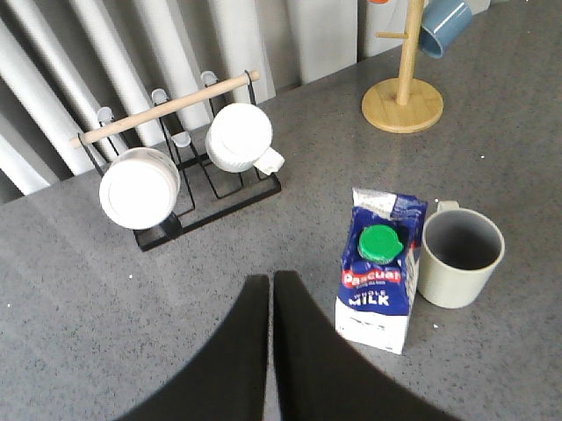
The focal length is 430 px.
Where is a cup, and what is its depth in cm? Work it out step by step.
Pixel: (463, 245)
Edge pixels: (426, 298), (480, 214)
Size in the image = √((480 − 426)² + (298 − 214)²) = 100 px
Physical size ≈ 11.7 cm
Distance = focal length × physical size / size in the image = 430 × 11.7 / 100 = 50.3 cm
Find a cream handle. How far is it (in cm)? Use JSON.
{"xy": [219, 88], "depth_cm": 55.4}
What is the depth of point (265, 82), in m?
0.76
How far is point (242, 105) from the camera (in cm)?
53.8
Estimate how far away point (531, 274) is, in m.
0.52
